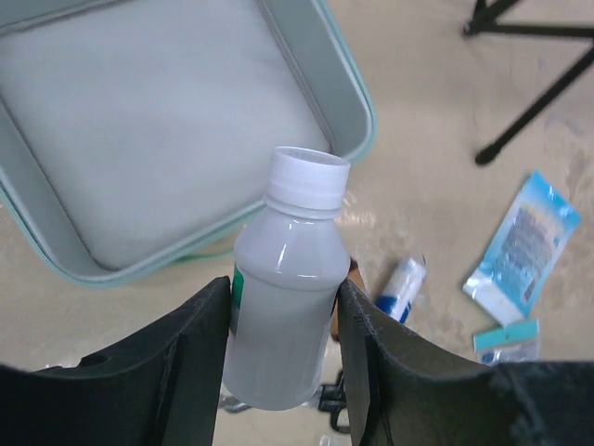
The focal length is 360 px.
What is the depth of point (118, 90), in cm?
30.0
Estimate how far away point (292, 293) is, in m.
0.12
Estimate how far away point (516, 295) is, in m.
0.40
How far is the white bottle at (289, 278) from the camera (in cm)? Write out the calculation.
Physical size ~ 3.8 cm
Endpoints: (234, 274), (340, 283)
Apparent size = sqrt((340 - 234)**2 + (283 - 274)**2) = 106 px
Depth = focal length * physical size / apparent size = 360 * 3.8 / 106 = 12.9 cm
